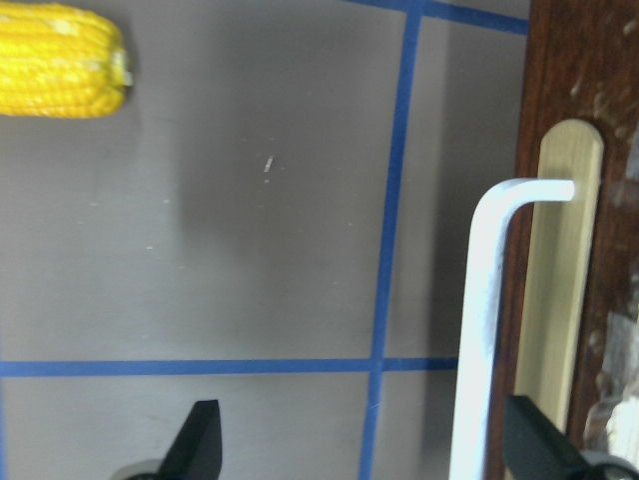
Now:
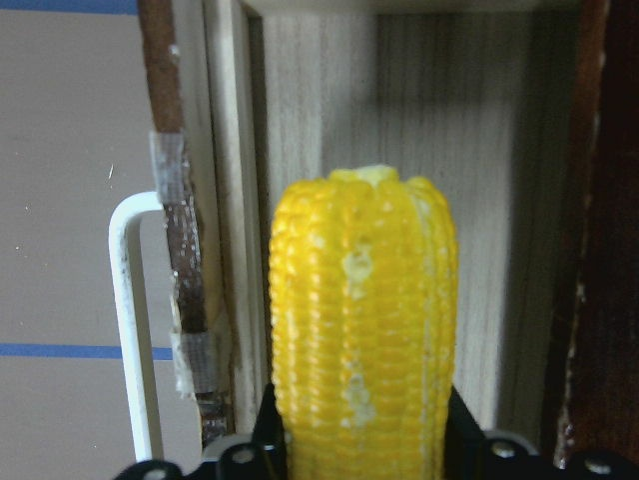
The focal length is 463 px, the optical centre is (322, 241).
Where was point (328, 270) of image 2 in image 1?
out of view
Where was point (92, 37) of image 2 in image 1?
[266, 14]
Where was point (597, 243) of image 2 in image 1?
out of view
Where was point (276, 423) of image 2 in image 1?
on the gripper
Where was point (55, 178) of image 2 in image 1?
[205, 169]
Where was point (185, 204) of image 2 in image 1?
out of view
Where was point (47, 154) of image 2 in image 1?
[199, 141]
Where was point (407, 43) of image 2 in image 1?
out of view
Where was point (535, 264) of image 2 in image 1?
out of view
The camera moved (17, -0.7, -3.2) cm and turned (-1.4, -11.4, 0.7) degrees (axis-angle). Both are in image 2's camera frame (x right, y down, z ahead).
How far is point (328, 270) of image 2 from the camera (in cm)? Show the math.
Match in image 1: out of view, so can't triangulate
Depth by eye ≈ 11.0 cm
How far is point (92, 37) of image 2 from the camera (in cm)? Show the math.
Match in image 1: (266, 14)
Lens distortion: small
Corrected for the turn = (266, 14) rotated by (1.4, 11.4, -0.7) degrees = (355, 1)
Shift in x = 355 - 92 = 263 px
Pixels from centre = 355 - 322 = 33 px
Depth = (focal length * move right - pixels from centre * move ahead) / shift = (463 * 17 - 33 * (-3.2)) / 263 = (7871 - (-105.6)) / 263 = 7976.6 / 263 = 30.3 cm
